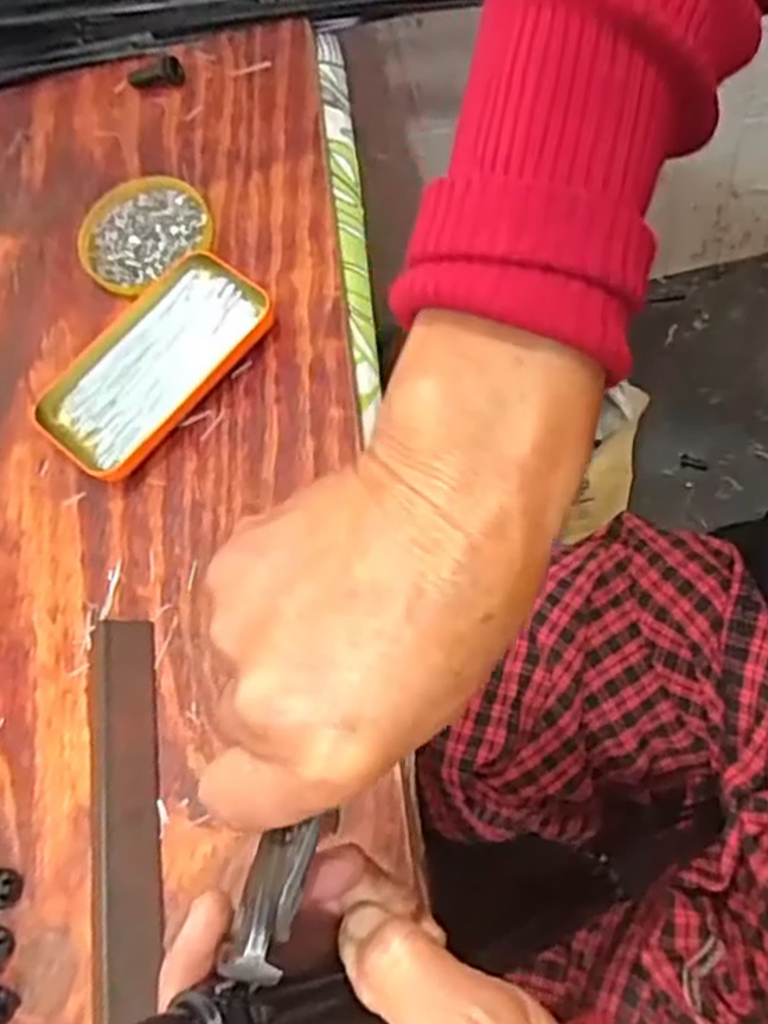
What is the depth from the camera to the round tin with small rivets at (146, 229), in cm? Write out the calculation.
Opposite edges: (83, 269), (200, 192)
Actual span parallel to the image plane ≈ 8.8 cm
Span in pixels = √((200 - 83)² + (269 - 192)²) = 140 px
Focal length ≈ 880 px
Depth = focal length × actual span / span in pixels = 880 × 8.8 / 140 = 55.3 cm
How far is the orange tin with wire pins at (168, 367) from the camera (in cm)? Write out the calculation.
Opposite edges: (241, 274), (65, 455)
Actual span parallel to the image plane ≈ 14.6 cm
Span in pixels = √((241 - 65)² + (455 - 274)²) = 252 px
Depth = focal length × actual span / span in pixels = 880 × 14.6 / 252 = 51.0 cm
